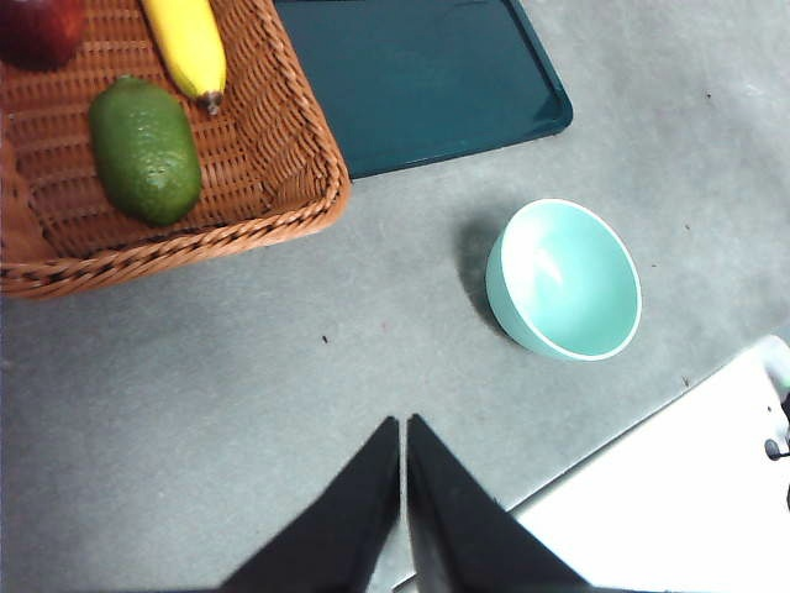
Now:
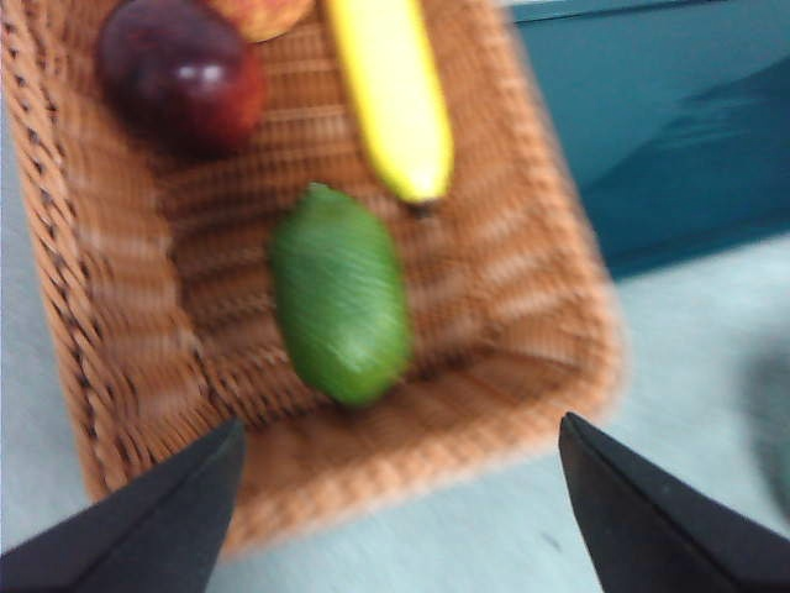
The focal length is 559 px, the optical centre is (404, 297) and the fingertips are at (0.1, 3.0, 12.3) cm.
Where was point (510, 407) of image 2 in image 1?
[273, 215]
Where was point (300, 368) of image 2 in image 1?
[116, 197]
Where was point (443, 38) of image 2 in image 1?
out of view
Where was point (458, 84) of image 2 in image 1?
[233, 23]
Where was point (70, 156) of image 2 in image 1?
out of view
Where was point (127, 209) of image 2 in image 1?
out of view
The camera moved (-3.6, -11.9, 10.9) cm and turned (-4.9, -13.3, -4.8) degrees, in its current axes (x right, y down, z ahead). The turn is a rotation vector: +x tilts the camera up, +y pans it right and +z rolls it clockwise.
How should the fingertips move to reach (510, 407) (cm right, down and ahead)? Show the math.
Match in image 1: (273, 215)
Lens distortion: small
Corrected for the turn = (273, 215) rotated by (4.9, 13.3, 4.8) degrees = (413, 163)
Disparity in y = 163 − 407 = -244 px
Pixels from centre = 163 − 297 = -134 px
Depth = (focal length × move down − pixels from centre × move ahead) ÷ disparity = (559 × (-11.9) − (-134) × 10.9) ÷ (-244) = (-6652.1 − (-1460.6)) ÷ (-244) = -5191.5 ÷ (-244) = 21.3 cm
Right of the camera = (x − centre x) × depth ÷ focal length = (510 − 404) × 21.3 ÷ 559 = 4.0 cm
Down from the camera = (y − centre y) × depth ÷ focal length = (407 − 297) × 21.3 ÷ 559 = 4.2 cm
From the fingertips = (right, down, depth) − fingertips = (4.0, 4.2, 21.3) − (0.1, 3.0, 12.3) = (3.9, 1.2, 9.0) cm
Would the fingertips close on that exact spot? no
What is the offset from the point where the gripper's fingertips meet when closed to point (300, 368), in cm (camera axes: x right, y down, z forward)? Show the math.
Match in image 1: (116, 197)
Lens distortion: small
Corrected for the turn = (116, 197) rotated by (4.9, 13.3, 4.8) degrees = (271, 140)
Disparity in y = 140 − 368 = -228 px
Pixels from centre = 140 − 297 = -157 px
Depth = (focal length × move down − pixels from centre × move ahead) ÷ disparity = (559 × (-11.9) − (-157) × 10.9) ÷ (-228) = (-6652.1 − (-1711.3)) ÷ (-228) = -4940.8 ÷ (-228) = 21.7 cm
Right of the camera = (x − centre x) × depth ÷ focal length = (300 − 404) × 21.7 ÷ 559 = -4.0 cm
Down from the camera = (y − centre y) × depth ÷ focal length = (368 − 297) × 21.7 ÷ 559 = 2.8 cm
From the fingertips = (right, down, depth) − fingertips = (-4.0, 2.8, 21.7) − (0.1, 3.0, 12.3) = (-4.1, -0.2, 9.4) cm
Would the fingertips close on that exact spot? no
